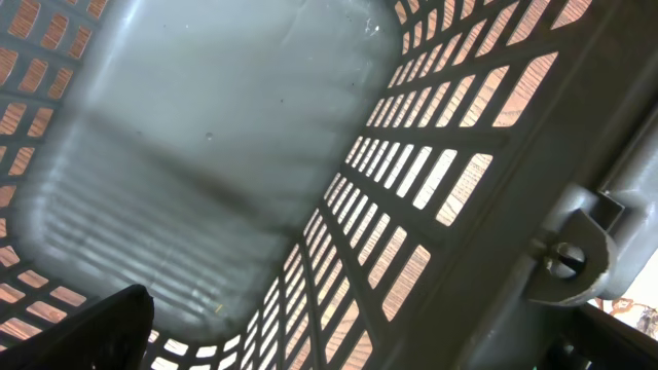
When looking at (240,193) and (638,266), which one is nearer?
(638,266)

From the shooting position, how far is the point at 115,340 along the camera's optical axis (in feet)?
0.263

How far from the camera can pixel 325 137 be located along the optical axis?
0.304 meters

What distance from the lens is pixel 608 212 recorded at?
0.228 feet

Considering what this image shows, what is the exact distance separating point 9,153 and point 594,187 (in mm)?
357

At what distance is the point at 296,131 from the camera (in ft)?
0.991

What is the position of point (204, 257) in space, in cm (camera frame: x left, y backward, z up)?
(12.0, -31.7, -6.8)

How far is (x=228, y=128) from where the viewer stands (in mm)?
299

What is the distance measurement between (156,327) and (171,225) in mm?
98

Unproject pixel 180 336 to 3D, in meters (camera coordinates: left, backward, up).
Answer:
(0.144, -0.318, -0.144)

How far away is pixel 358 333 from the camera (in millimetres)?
125

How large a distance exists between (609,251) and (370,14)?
27.9cm

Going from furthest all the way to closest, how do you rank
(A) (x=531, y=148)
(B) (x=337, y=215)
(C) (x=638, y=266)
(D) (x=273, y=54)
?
1. (D) (x=273, y=54)
2. (B) (x=337, y=215)
3. (A) (x=531, y=148)
4. (C) (x=638, y=266)

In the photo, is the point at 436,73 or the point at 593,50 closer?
the point at 593,50

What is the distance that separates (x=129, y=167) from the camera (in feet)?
0.979

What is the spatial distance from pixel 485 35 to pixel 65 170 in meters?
0.344

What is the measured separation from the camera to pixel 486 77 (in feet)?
0.442

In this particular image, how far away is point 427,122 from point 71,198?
31.5cm

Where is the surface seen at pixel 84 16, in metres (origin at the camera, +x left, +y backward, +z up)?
(0.187, -0.251, 0.129)

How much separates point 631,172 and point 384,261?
8.7 centimetres

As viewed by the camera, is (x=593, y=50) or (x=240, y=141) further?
(x=240, y=141)

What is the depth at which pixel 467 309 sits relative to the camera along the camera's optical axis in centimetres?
8.2

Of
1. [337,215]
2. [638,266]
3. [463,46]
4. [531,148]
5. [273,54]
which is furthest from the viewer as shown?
[273,54]
